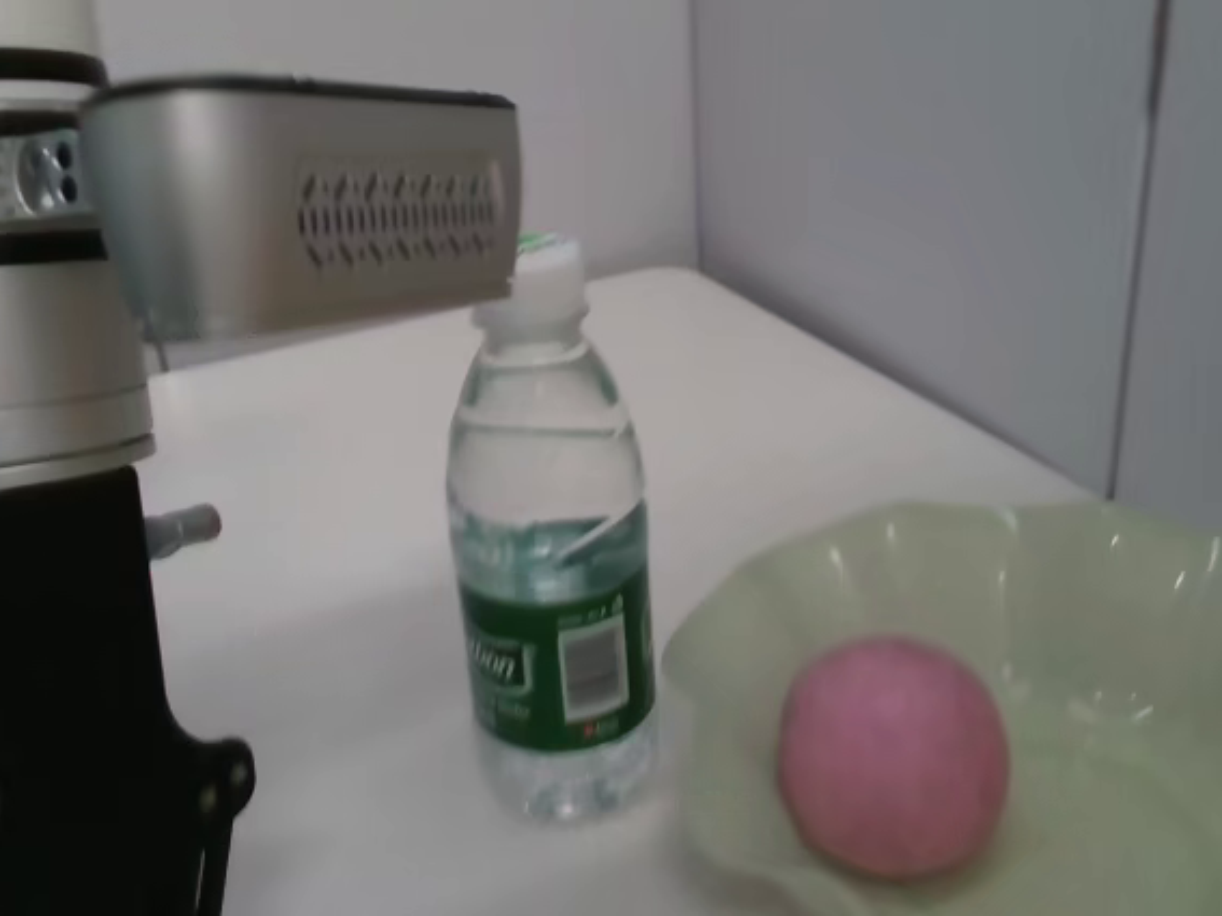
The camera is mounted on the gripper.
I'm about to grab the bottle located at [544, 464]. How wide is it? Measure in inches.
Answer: 2.3 inches
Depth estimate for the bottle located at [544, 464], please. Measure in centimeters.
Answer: 37.2 centimeters
